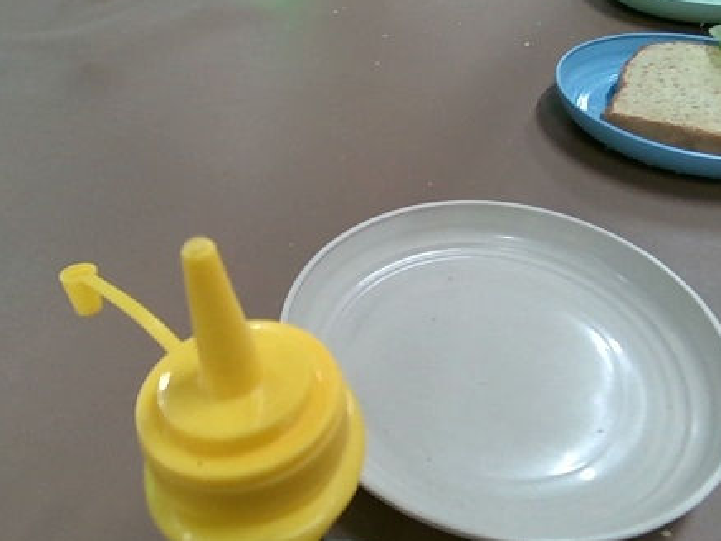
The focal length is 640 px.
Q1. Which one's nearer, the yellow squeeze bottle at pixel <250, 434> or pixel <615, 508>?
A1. The nearer one is the yellow squeeze bottle at pixel <250, 434>.

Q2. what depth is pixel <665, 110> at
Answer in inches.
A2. That's 17.9 inches.

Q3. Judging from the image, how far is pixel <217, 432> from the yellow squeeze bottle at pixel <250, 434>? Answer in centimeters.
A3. I'd say 0.6 centimeters.

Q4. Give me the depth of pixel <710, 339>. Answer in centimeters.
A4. Looks like 29.4 centimeters.

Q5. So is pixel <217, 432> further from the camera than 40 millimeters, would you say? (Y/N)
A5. Y

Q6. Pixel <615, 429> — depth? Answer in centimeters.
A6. Looks like 27.6 centimeters.

